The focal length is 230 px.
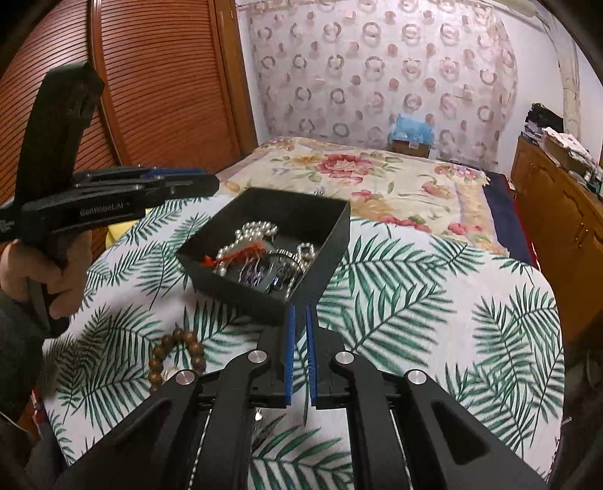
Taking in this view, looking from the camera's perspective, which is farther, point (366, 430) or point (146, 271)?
point (146, 271)

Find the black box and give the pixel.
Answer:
(332, 230)

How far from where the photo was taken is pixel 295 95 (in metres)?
1.738

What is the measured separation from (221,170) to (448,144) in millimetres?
1729

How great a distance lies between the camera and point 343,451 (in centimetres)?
11.3

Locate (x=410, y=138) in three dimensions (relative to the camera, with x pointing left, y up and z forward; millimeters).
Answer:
(-862, 906, 1508)

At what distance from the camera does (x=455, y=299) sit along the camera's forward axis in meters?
0.186

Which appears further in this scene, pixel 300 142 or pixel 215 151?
pixel 300 142

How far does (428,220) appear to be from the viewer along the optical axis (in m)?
0.697

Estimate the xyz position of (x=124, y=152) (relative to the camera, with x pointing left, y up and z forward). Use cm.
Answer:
(68.8, 39.8, 64.9)

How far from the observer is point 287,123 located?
1.962 metres

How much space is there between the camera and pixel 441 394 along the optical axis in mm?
54

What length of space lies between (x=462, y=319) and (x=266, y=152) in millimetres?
1275

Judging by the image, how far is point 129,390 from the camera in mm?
149

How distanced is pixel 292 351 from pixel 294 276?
134 mm

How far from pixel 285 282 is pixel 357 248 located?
89 millimetres

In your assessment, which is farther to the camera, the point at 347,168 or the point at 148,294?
the point at 347,168

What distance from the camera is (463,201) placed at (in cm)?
78.3
